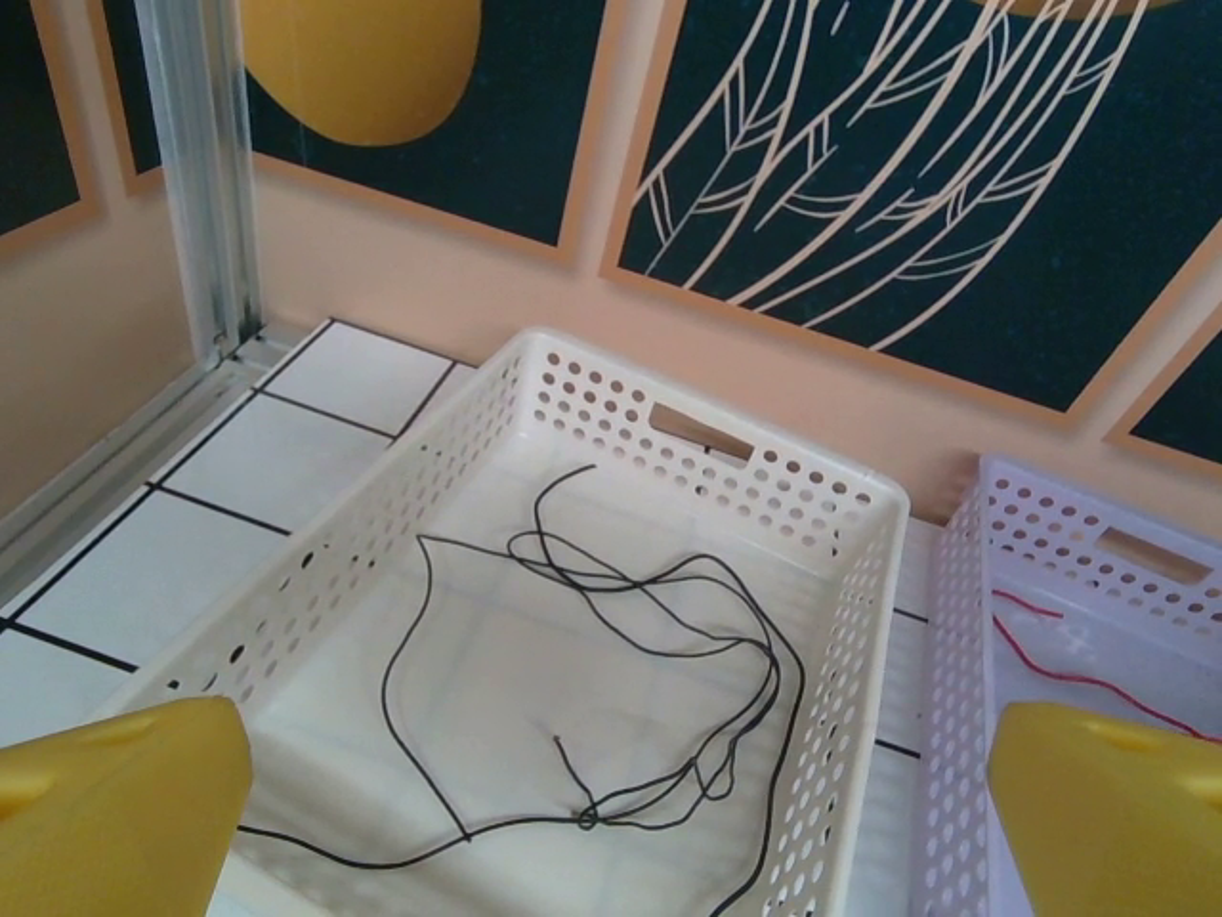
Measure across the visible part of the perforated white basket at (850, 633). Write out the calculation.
Physical size: about 26.7 cm
Opposite edges: (244, 591), (877, 693)
Apparent size = sqrt((877 - 244)^2 + (693 - 591)^2) = 641 px
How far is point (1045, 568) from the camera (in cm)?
50.9
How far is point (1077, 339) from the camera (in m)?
0.46
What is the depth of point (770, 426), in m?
0.46
